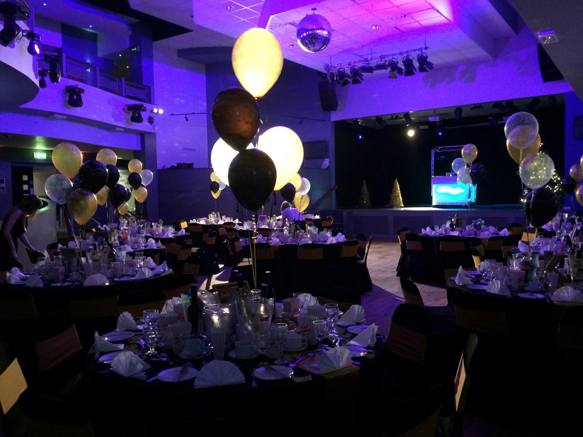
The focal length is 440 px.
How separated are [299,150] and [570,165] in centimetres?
1055

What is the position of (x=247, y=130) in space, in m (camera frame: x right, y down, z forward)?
(-0.29, -0.58, 2.87)

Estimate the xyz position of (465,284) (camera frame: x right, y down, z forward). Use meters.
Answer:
(1.50, 0.57, 3.79)

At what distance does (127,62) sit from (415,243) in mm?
14740

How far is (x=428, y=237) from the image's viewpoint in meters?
7.51

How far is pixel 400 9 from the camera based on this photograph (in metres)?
8.94

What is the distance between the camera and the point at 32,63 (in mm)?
7398

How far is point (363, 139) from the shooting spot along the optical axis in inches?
702

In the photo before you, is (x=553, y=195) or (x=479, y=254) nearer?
(x=553, y=195)

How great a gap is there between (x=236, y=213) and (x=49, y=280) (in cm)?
1190

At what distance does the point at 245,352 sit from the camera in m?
2.23

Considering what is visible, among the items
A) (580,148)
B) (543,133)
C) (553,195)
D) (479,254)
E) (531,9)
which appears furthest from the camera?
(543,133)

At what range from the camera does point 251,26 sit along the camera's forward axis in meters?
10.6

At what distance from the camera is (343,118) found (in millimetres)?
16000

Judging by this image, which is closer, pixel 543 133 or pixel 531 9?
pixel 531 9

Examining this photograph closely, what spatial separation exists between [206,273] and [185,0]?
8202 millimetres

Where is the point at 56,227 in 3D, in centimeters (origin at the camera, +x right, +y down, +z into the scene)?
(-570, 22, 1068)

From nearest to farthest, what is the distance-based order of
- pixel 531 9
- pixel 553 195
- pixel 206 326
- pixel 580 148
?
pixel 206 326, pixel 531 9, pixel 553 195, pixel 580 148

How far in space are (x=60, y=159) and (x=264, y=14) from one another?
5.35 meters

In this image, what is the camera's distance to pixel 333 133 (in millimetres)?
16438

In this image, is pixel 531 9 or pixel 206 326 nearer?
pixel 206 326

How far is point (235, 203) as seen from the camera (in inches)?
622

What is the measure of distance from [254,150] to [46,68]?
30.4ft
